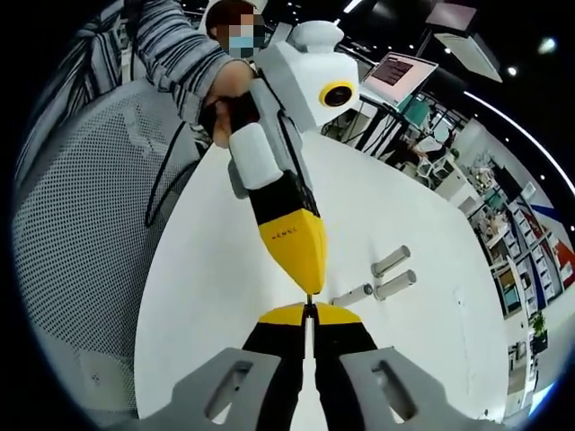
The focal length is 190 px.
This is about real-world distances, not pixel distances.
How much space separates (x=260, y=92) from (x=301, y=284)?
10.7 cm

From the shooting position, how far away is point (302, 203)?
91 mm

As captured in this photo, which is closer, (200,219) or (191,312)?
(191,312)

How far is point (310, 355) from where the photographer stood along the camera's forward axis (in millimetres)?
162

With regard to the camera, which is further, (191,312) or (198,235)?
(198,235)

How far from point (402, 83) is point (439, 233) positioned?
499 millimetres

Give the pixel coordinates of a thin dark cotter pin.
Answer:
[309,298]

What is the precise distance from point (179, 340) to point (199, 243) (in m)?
0.110

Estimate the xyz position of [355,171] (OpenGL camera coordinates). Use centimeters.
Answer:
(13.8, 11.8, -43.8)

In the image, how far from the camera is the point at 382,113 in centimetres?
63.7

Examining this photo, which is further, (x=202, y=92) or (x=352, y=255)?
(x=352, y=255)

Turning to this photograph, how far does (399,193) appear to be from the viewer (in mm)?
473

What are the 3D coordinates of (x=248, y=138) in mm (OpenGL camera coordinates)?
(-24, 39, -83)

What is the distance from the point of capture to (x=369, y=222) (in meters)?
0.334

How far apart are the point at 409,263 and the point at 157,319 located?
390 mm

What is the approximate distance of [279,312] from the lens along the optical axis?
0.093 m

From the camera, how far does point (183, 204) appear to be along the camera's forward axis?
0.211 m

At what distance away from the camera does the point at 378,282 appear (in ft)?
0.839
